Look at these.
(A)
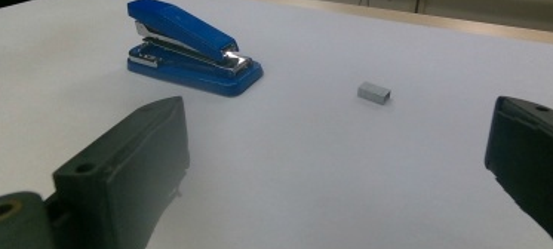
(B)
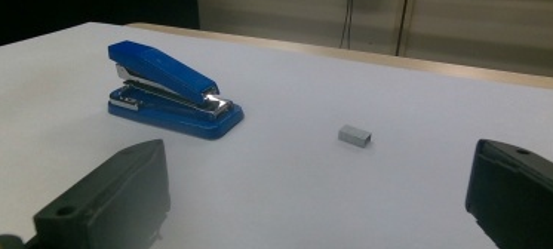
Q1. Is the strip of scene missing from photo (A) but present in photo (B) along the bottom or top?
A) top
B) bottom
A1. A) top

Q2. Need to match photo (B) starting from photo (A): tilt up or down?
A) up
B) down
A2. A) up

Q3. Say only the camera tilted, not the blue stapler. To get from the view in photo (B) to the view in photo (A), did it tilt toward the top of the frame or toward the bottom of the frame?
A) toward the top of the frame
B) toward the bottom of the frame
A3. B) toward the bottom of the frame

